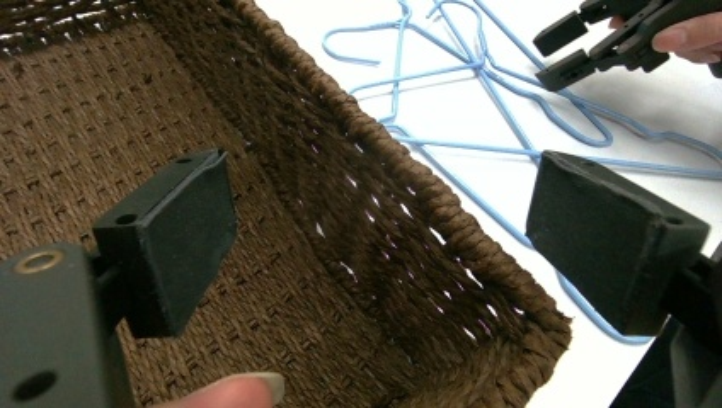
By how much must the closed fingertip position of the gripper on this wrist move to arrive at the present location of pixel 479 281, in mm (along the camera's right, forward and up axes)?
(31, 3, -28)

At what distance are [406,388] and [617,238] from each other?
14.8 centimetres

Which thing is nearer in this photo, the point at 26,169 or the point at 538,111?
the point at 26,169

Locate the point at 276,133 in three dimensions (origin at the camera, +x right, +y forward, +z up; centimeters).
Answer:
(-4.5, 19.9, 3.8)

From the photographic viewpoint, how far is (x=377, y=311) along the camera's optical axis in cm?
20.1

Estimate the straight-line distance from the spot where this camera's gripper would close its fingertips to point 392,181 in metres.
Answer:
0.02

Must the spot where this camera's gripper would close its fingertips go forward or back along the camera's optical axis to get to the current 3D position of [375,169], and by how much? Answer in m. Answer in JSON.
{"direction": "forward", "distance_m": 0.022}

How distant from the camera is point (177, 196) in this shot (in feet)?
0.24

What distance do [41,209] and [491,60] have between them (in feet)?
1.22

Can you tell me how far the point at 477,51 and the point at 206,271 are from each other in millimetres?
357

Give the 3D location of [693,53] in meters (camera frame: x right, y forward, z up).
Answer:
(0.252, 0.278, 0.114)

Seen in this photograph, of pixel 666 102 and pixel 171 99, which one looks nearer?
pixel 171 99

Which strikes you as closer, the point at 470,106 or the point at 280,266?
the point at 280,266

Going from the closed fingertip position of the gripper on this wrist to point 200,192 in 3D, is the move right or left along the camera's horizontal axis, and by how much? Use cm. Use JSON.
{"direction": "left", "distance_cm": 4.1}

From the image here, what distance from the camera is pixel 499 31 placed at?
0.39 meters

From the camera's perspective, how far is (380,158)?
0.405 ft

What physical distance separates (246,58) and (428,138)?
0.505 ft

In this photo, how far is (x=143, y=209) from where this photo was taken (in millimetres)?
68

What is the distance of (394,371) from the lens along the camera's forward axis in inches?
7.58

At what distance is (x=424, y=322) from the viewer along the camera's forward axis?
0.16 metres

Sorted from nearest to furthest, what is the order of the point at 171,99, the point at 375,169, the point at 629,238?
the point at 629,238 < the point at 375,169 < the point at 171,99

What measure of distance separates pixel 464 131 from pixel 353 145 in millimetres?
190

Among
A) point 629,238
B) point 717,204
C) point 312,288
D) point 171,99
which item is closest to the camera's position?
point 629,238

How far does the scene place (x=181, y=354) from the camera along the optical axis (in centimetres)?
18.3

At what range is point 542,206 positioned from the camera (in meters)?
0.09

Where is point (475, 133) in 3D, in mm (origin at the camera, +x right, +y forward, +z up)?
(93, 301, 58)
